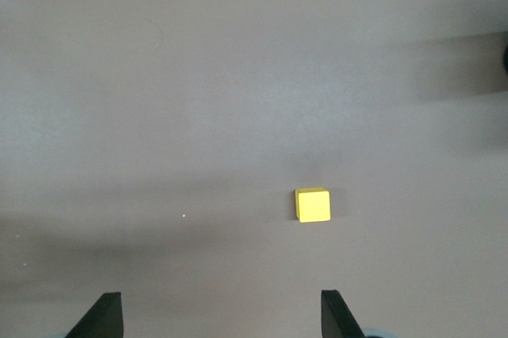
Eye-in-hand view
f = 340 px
### how much left or right till im lined up with the yellow block seen at [313, 199]
A rough figure will do.
13 cm right

### Given the gripper's current pointing direction, how far ahead of the fingertips is the yellow block seen at [313, 199]? A rough figure will do.
38 cm

